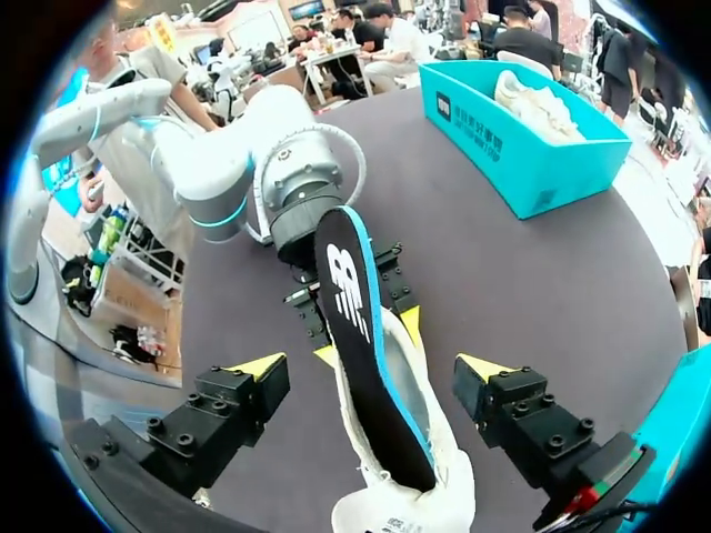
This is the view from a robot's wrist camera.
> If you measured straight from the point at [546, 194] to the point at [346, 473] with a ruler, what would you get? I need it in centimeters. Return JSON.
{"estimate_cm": 44.8}
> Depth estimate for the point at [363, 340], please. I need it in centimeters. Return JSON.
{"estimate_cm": 13.4}
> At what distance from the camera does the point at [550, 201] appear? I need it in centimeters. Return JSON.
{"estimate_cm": 26.6}
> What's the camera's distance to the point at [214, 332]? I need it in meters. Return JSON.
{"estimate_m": 0.327}
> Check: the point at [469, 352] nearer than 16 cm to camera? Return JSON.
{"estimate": false}
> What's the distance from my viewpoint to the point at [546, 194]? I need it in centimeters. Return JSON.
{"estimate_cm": 24.8}
